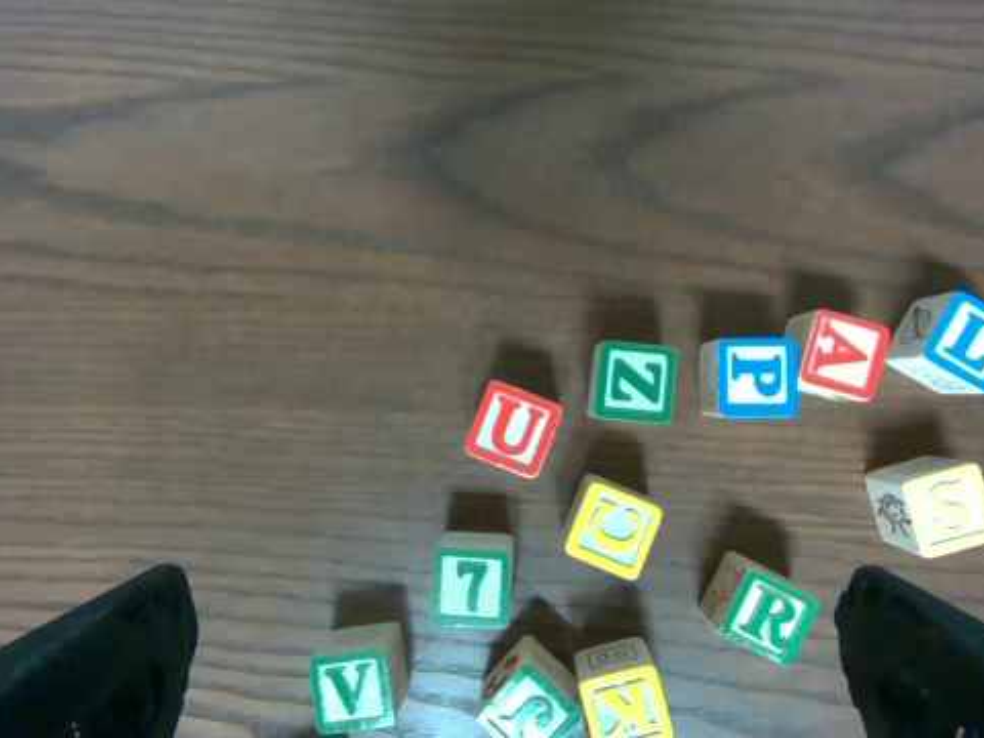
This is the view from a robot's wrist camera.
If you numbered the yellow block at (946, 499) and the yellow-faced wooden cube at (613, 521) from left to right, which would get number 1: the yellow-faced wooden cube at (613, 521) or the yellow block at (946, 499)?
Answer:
The yellow-faced wooden cube.
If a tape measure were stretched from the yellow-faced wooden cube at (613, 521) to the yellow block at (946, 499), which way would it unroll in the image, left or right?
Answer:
Right.
